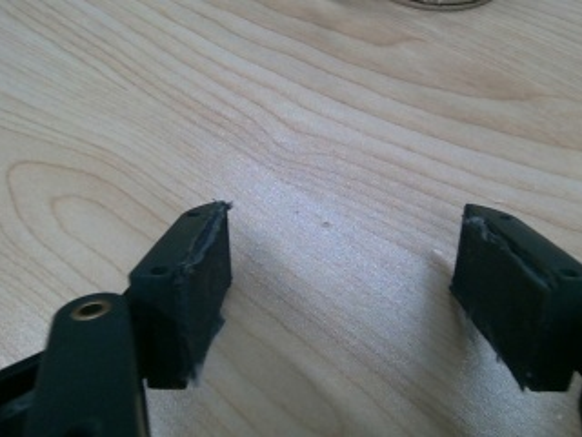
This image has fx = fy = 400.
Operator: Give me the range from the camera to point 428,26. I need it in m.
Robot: About 0.156m.
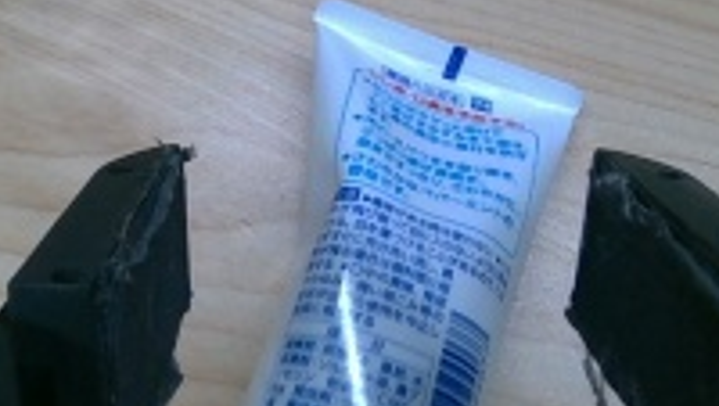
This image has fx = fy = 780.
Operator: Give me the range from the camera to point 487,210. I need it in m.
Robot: About 0.147m.
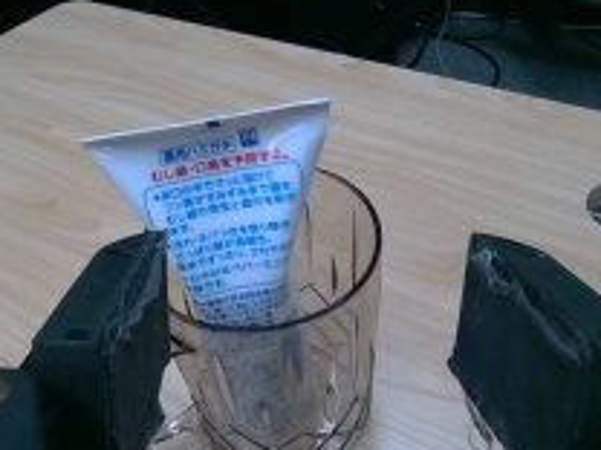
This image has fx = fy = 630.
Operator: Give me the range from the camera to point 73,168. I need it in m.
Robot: About 0.413m.
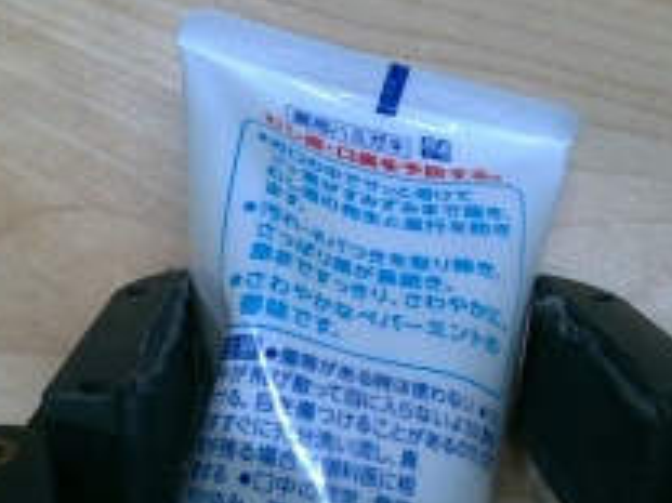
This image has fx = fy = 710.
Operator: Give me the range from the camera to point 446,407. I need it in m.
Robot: About 0.076m.
